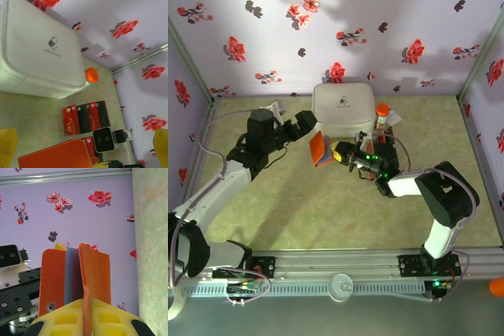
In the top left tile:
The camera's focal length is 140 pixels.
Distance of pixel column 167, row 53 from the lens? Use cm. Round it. 73
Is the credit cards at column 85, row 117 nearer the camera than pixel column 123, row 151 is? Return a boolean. false
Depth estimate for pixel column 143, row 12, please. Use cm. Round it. 52
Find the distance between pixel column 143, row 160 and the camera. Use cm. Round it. 71
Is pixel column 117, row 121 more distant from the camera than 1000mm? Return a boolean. false
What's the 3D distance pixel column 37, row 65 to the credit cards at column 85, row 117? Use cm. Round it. 21
